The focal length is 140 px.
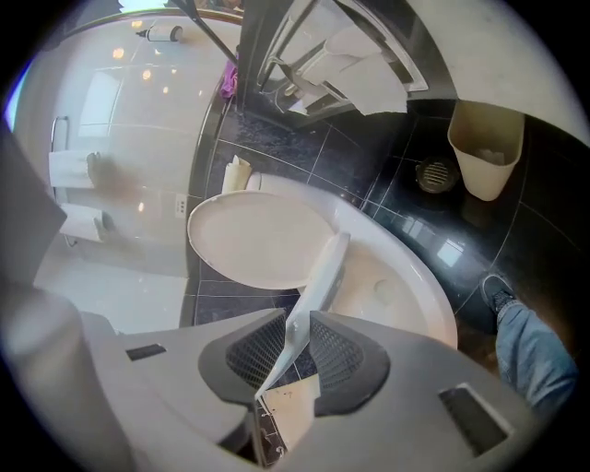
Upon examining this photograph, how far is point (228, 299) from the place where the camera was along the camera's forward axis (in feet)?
2.140

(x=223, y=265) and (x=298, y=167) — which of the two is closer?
(x=223, y=265)

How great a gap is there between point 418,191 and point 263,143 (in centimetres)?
73.5

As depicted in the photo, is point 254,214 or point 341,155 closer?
point 254,214

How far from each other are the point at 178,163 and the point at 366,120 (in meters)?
0.835

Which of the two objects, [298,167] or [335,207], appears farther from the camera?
[298,167]

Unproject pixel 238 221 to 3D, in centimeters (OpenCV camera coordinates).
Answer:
(-16.8, -5.5, 39.1)

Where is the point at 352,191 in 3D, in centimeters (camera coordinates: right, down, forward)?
(32.0, -27.4, 72.1)

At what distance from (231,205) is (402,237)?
0.741 meters

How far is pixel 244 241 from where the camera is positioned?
0.428 m

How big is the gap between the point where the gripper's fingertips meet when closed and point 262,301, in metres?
0.715

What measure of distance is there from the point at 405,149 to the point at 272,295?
3.754 ft

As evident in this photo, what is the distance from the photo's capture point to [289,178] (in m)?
0.572

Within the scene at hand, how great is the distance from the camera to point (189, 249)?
58.5cm

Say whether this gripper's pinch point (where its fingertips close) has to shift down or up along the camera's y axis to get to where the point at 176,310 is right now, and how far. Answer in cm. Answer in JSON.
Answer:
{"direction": "down", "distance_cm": 25.7}

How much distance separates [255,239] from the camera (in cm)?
42.8

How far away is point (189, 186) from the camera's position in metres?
0.446

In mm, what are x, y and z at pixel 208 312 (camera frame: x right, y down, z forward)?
(-402, 334, 544)

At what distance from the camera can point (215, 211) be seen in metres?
0.364

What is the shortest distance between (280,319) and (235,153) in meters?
0.562

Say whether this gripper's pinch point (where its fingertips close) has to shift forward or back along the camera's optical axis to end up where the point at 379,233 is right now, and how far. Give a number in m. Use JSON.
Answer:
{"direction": "forward", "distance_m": 0.220}

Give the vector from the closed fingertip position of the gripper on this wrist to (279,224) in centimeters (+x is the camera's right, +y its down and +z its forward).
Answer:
(-4.0, -10.0, 30.5)

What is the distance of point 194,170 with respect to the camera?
16.60 inches

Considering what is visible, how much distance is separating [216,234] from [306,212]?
0.288 m

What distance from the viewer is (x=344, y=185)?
2.239 ft
